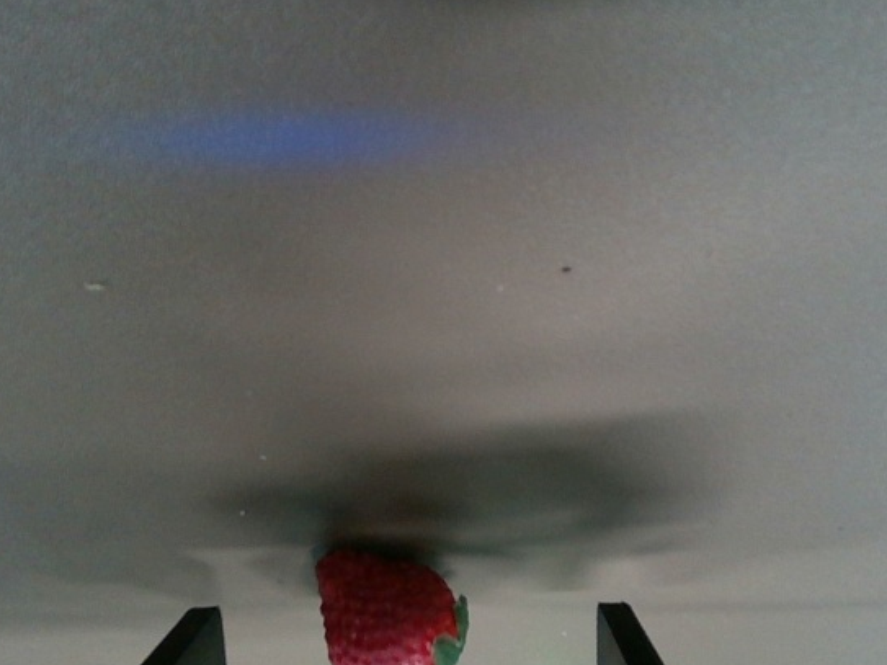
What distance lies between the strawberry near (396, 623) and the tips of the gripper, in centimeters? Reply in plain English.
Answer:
Close to 2.1 centimeters.
